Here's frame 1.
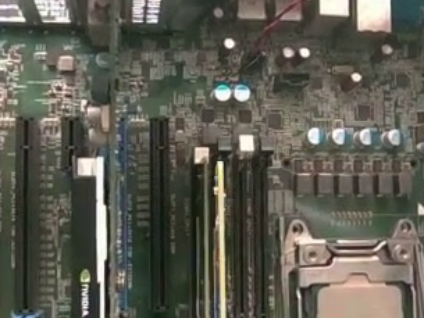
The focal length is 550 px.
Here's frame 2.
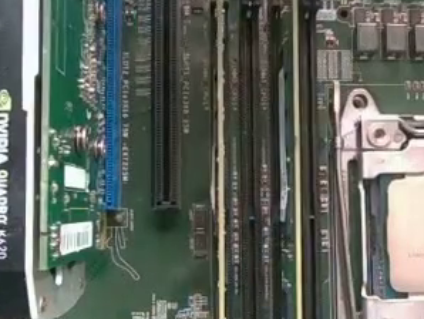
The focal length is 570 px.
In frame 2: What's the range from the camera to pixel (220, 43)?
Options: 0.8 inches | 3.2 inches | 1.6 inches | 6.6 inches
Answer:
6.6 inches
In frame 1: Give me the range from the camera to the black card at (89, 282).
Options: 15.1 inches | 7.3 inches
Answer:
7.3 inches
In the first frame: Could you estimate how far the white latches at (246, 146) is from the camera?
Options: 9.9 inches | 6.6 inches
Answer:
9.9 inches
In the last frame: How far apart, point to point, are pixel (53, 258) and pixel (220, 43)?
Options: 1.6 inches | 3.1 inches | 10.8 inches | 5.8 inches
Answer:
3.1 inches
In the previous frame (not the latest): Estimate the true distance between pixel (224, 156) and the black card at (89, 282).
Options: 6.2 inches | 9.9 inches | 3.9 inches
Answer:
3.9 inches
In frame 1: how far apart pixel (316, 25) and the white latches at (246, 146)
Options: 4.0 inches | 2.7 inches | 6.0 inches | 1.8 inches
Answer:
2.7 inches
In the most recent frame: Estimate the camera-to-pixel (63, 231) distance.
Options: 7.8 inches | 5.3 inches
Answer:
5.3 inches
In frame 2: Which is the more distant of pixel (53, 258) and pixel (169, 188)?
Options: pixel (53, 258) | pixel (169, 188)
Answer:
pixel (169, 188)
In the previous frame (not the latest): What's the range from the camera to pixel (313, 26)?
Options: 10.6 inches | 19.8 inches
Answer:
10.6 inches
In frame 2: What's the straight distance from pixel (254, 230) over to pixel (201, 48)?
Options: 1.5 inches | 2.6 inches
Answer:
2.6 inches
